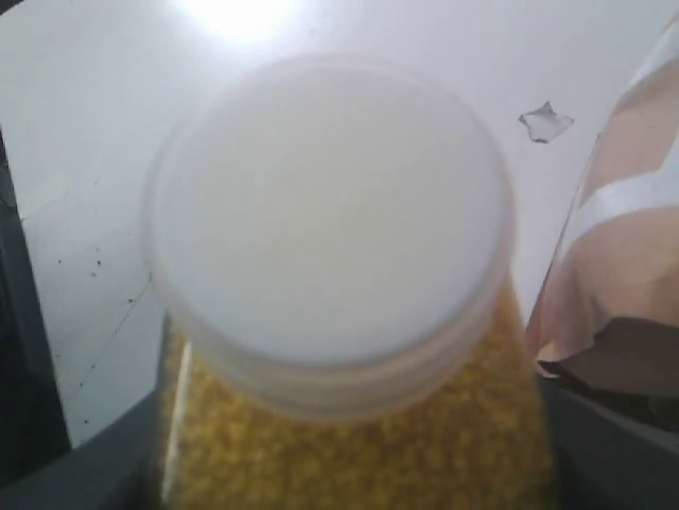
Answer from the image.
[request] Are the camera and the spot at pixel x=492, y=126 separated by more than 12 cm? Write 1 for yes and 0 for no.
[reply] 1
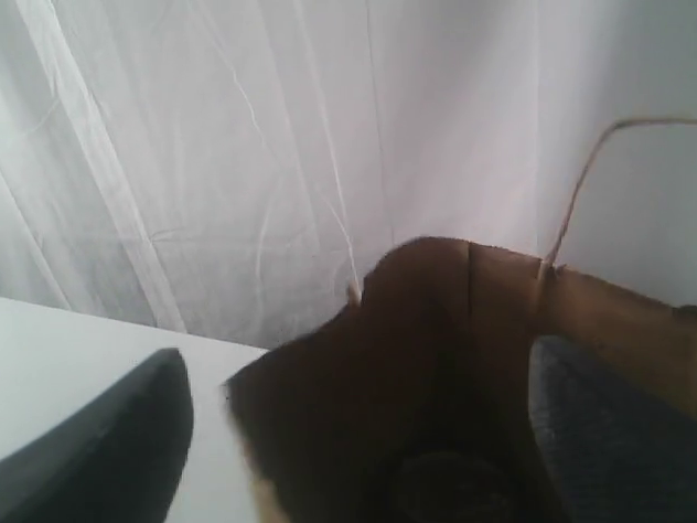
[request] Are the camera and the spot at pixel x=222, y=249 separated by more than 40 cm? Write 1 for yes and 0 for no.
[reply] 1
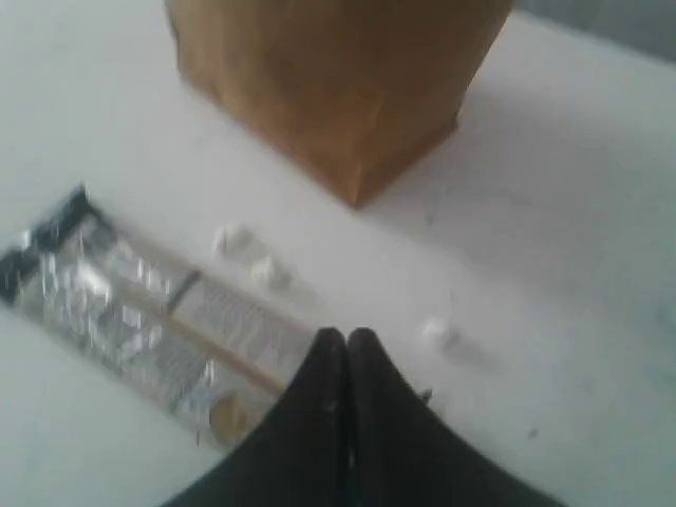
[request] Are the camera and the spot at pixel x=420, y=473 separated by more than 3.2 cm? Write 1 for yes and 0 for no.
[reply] 1
